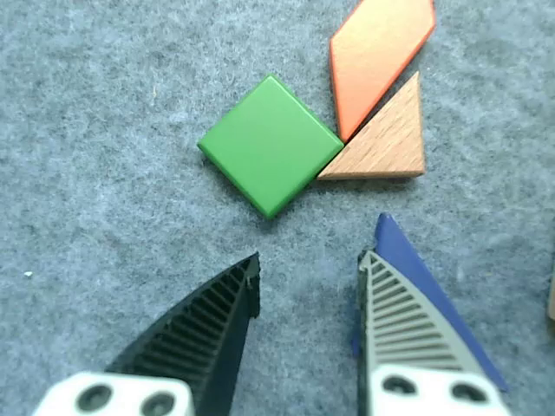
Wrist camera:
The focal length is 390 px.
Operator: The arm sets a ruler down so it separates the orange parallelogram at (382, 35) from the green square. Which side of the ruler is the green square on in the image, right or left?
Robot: left
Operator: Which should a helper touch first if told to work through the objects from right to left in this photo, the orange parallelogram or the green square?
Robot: the orange parallelogram
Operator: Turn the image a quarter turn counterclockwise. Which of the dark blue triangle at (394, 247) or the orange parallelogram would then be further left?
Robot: the orange parallelogram
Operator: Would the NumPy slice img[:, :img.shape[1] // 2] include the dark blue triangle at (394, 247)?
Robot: no
